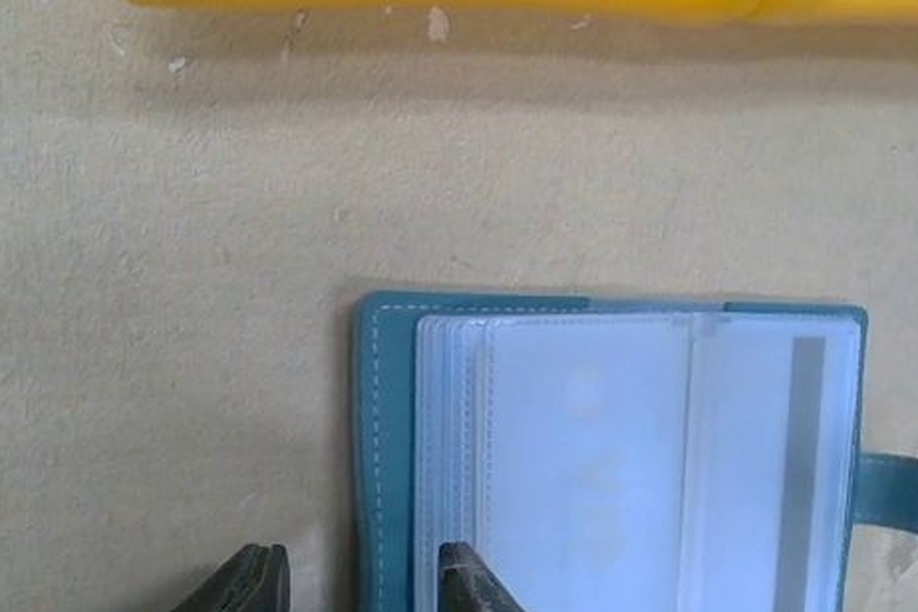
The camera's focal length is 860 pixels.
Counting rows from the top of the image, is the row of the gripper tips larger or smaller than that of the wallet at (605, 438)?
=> Larger
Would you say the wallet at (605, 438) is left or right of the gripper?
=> Right
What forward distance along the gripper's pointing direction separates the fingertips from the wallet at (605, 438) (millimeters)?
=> Approx. 41 mm
